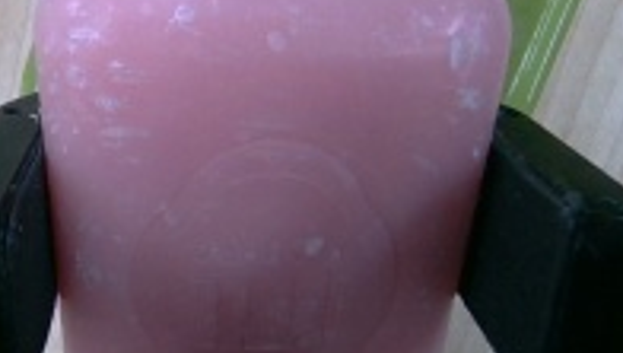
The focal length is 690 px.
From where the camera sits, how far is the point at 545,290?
8.1 cm

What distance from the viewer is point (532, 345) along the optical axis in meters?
0.084

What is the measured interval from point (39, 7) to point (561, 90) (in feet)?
0.427

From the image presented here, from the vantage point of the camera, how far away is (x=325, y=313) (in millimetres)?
90

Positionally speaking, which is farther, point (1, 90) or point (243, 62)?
point (1, 90)

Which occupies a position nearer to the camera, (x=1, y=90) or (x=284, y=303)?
(x=284, y=303)

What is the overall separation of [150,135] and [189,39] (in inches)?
0.47

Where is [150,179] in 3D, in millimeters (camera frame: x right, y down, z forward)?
(-19, 0, 80)

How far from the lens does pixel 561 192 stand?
80mm

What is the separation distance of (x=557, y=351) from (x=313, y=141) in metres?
0.035

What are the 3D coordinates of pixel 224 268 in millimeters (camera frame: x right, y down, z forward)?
(-11, 11, 85)

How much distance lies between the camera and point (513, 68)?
134 millimetres

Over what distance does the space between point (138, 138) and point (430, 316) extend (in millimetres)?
45

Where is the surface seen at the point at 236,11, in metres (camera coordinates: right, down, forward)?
(-0.008, -0.018, 0.074)

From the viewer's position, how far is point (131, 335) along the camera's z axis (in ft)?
0.290

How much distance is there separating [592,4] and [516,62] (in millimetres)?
47

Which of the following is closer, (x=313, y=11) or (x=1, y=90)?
(x=313, y=11)

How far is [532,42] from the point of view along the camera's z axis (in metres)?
0.132

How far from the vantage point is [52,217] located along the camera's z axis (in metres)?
0.084

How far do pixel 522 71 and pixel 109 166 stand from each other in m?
0.084

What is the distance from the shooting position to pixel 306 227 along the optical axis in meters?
0.085
